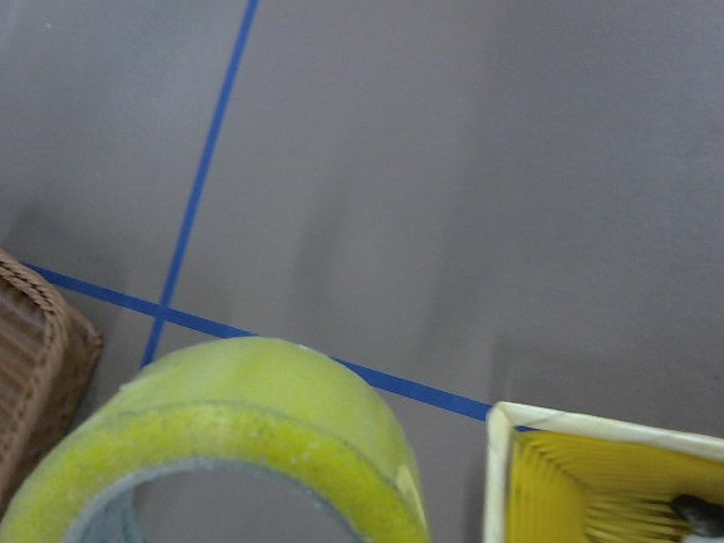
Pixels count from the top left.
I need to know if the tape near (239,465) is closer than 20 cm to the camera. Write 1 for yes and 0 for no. 1
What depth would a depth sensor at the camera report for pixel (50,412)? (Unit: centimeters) 40.8 cm
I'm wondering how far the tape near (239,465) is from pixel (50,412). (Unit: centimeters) 36.9 cm
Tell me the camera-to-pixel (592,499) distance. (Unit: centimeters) 30.2 cm
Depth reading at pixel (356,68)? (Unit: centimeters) 42.9 cm
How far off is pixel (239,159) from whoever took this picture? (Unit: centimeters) 45.0 cm
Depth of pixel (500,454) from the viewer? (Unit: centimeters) 27.2 cm
